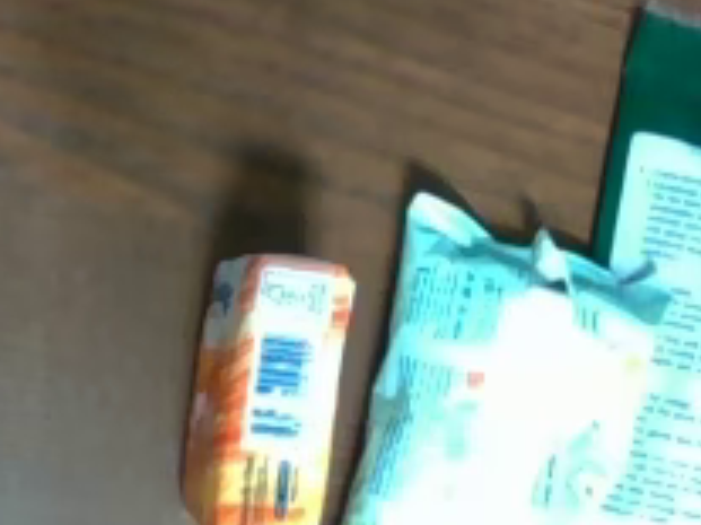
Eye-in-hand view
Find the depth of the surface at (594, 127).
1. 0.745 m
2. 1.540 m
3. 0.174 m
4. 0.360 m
4

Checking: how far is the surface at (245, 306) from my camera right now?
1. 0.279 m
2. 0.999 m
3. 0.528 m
1

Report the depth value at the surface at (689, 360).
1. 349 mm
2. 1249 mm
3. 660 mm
1

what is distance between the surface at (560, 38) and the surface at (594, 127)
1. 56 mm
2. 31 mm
2

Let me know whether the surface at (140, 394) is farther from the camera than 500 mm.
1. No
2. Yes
1

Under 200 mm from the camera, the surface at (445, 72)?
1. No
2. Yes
1

